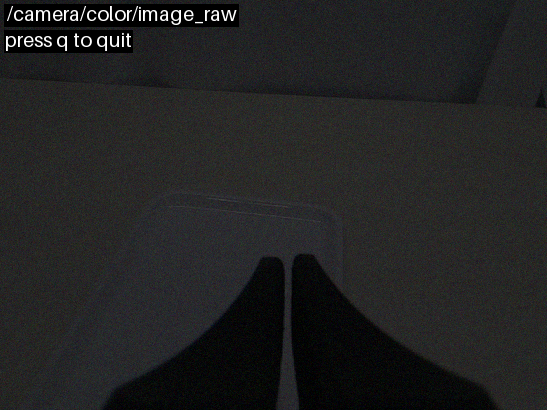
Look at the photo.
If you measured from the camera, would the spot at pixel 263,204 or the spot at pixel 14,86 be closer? spot at pixel 263,204
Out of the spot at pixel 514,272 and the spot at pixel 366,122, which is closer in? spot at pixel 514,272
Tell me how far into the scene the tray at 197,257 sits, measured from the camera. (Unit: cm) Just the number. 38.6
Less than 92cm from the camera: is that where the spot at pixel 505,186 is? Yep
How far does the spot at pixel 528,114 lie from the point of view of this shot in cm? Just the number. 67.1
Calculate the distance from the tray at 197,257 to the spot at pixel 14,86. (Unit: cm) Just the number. 53.9
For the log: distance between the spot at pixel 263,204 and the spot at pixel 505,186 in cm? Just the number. 28.7
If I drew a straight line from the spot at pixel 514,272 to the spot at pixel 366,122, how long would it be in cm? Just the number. 31.2
